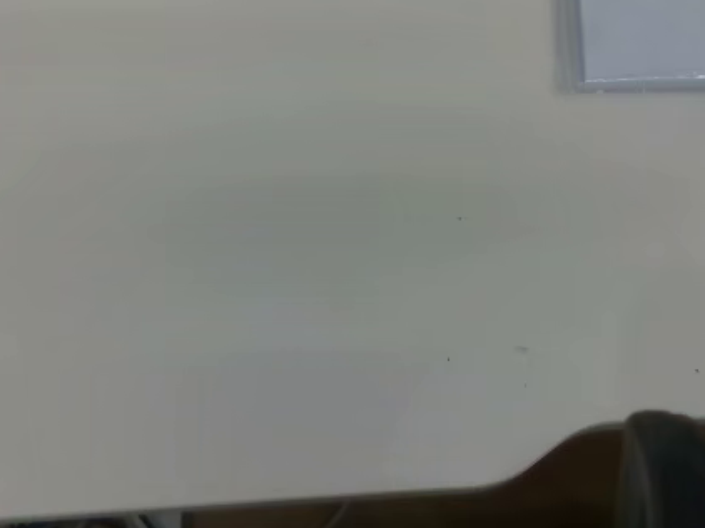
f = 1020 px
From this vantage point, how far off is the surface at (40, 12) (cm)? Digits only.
52.9

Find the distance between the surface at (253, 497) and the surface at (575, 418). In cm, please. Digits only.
14.9

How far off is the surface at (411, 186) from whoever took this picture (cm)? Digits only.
50.2

